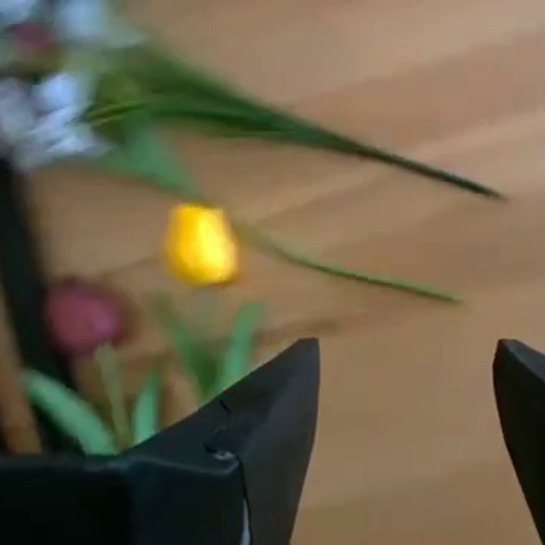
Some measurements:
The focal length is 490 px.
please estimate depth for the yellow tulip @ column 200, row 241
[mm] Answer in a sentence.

From the viewpoint of this photo, the yellow tulip @ column 200, row 241 is 292 mm away.

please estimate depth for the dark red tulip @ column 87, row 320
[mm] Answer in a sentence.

From the viewpoint of this photo, the dark red tulip @ column 87, row 320 is 297 mm away.

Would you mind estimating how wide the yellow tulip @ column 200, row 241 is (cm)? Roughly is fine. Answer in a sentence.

The width across the yellow tulip @ column 200, row 241 works out to 4 cm.

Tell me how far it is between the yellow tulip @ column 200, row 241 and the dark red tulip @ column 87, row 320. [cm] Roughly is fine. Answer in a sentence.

The real-world distance between the yellow tulip @ column 200, row 241 and the dark red tulip @ column 87, row 320 is approximately 9 cm.

